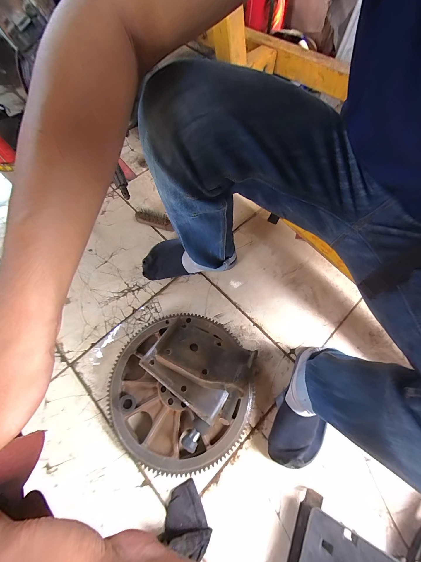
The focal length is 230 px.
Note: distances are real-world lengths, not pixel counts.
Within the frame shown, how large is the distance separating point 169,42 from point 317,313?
605mm

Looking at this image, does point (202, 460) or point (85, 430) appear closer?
point (202, 460)

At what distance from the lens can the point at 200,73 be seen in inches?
8.28

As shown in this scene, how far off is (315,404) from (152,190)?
761mm

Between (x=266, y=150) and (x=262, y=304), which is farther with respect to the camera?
(x=262, y=304)

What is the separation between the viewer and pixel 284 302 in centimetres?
62.7

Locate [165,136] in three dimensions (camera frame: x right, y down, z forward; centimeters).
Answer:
(-4.6, -14.8, 23.4)

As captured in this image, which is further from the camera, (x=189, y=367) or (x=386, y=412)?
(x=189, y=367)

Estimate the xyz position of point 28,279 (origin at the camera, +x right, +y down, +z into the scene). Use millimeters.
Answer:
(-113, -1, 142)

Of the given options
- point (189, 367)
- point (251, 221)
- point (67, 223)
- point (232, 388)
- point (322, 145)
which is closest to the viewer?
point (67, 223)

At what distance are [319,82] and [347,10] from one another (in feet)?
1.326

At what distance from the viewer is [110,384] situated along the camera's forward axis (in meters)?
0.508

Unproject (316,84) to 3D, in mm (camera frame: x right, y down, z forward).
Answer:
(380, -706, 823)

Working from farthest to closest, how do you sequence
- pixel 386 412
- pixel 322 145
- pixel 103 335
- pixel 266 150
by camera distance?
pixel 103 335 > pixel 322 145 > pixel 266 150 > pixel 386 412

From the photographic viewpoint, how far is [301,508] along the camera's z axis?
17.36 inches

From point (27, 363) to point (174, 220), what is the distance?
301 millimetres

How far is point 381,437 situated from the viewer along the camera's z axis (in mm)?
235

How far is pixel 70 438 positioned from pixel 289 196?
0.644m

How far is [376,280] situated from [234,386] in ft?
0.938

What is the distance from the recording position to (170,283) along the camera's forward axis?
0.652 meters

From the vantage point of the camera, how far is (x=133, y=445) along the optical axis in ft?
1.501

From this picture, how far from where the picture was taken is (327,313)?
616mm

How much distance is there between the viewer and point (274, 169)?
0.284 metres
